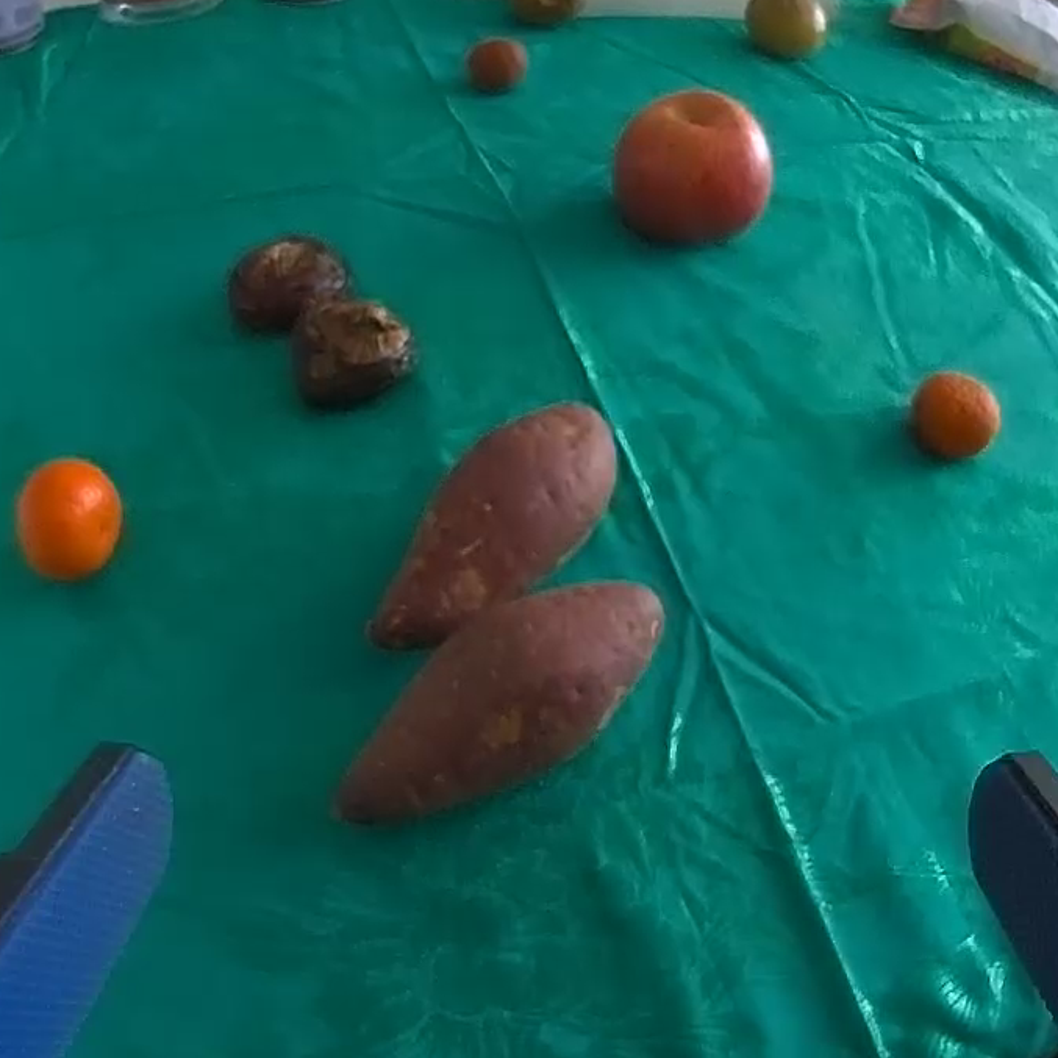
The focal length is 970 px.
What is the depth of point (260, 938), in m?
0.20
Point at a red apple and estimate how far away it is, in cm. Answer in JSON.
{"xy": [694, 175], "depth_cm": 36.1}
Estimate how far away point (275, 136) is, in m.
0.43
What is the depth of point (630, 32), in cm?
56.5
